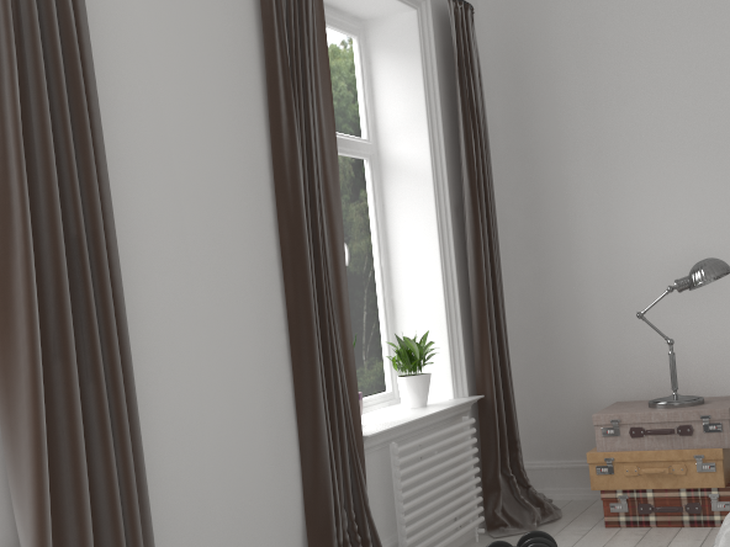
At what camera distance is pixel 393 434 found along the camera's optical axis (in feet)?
15.0

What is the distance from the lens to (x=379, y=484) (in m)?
4.48

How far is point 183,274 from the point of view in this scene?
3426 millimetres

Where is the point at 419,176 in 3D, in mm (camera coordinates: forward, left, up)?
(5449, -274, 480)

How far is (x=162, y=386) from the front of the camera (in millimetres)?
3275

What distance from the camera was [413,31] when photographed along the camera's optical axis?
5.45 metres

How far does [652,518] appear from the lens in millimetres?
5076

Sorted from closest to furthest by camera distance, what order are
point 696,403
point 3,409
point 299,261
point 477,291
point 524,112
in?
point 3,409 → point 299,261 → point 696,403 → point 477,291 → point 524,112

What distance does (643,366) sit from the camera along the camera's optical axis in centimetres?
579

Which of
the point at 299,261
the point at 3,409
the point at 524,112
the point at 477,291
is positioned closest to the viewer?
the point at 3,409

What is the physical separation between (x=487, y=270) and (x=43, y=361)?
318 centimetres

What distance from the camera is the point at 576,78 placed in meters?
5.93

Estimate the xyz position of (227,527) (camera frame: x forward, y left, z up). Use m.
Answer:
(3.50, 0.44, -0.81)

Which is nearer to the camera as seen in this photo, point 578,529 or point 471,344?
point 578,529

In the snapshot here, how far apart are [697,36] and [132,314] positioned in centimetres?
369

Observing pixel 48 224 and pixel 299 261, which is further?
pixel 299 261

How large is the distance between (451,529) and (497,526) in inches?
22.0

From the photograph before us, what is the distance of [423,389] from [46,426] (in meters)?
2.68

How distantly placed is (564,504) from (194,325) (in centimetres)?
309

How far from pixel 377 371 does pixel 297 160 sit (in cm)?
171

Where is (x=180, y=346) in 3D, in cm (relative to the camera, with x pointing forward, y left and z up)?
(338, 56, -23)

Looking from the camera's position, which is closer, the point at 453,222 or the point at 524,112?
the point at 453,222

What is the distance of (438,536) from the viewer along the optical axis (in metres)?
4.69
